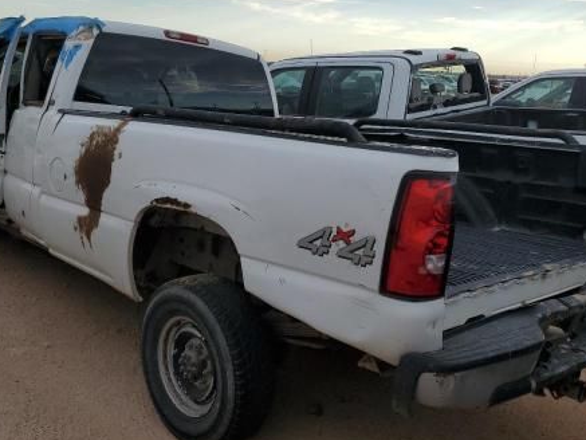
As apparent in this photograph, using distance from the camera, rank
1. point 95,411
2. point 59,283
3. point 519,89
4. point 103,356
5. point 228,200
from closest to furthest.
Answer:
point 228,200
point 95,411
point 103,356
point 59,283
point 519,89

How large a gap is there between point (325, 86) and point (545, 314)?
15.8 feet

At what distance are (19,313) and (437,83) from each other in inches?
191

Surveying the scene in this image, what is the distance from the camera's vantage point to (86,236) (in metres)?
3.88

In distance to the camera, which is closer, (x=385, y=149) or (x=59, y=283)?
(x=385, y=149)

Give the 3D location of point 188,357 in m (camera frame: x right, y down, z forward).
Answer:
(-0.50, 0.66, 3.29)

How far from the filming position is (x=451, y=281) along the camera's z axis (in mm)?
2945

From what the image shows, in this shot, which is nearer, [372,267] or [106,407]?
[372,267]

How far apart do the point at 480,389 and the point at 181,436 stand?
1.49 metres

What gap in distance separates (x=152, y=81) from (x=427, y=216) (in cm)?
270

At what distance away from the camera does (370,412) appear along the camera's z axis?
12.2 ft

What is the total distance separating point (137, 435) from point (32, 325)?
5.20ft

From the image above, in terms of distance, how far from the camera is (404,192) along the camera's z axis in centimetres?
237

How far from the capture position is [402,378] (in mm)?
2410

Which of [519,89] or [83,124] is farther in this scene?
[519,89]

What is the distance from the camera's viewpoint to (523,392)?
258 cm

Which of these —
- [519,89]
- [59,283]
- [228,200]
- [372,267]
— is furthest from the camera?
[519,89]

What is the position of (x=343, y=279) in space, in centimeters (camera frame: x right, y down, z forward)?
(19, 22, 254)

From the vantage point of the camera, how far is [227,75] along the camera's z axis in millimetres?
4886

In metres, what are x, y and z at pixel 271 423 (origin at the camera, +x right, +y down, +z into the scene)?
(-0.11, 1.04, 3.52)

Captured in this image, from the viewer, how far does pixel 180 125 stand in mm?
3271

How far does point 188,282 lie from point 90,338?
60.2 inches

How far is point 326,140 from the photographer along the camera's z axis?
2658 mm
